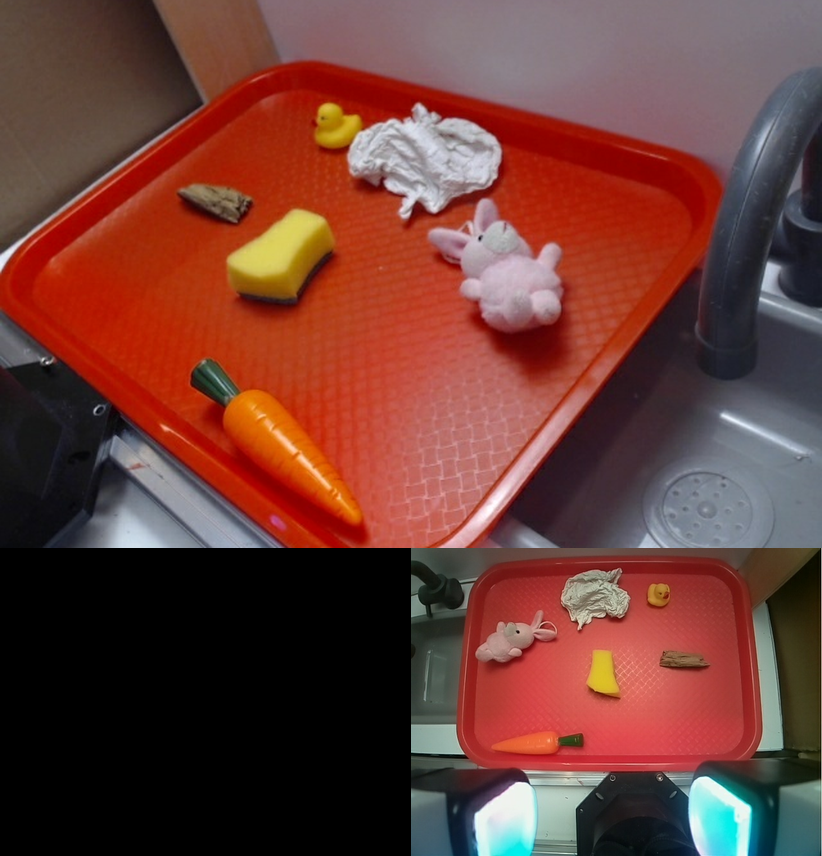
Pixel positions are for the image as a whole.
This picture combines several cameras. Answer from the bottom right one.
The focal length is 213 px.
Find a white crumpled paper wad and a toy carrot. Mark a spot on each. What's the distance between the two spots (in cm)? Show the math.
White crumpled paper wad: at (595, 594), depth ~ 28.6 cm
Toy carrot: at (536, 742), depth ~ 27.4 cm
Difference across the image ~ 21.5 cm
Depth difference = 28.6 - 27.4 = 1.2 cm
Straight-line distance = sqrt(difference across the image**2 + depth difference**2) = sqrt(21.5**2 + 1.2**2) = 21.5 cm
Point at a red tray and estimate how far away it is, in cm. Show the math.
Pixel: (668, 734)
Opposite edges: (461, 663), (756, 663)
Size in pixels = 756 - 461 = 295 px
Actual size ~ 41.5 cm
Distance = focal length * actual size / size in pixels = 213 * 41.5 / 295 = 30.0 cm
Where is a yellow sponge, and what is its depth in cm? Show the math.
Pixel: (603, 673)
Opposite edges: (603, 650), (603, 694)
Size in pixels = 694 - 650 = 44 px
Actual size ~ 5.6 cm
Distance = focal length * actual size / size in pixels = 213 * 5.6 / 44 = 27.1 cm
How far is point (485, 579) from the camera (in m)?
0.31
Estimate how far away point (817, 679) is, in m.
0.23
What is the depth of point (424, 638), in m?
0.32
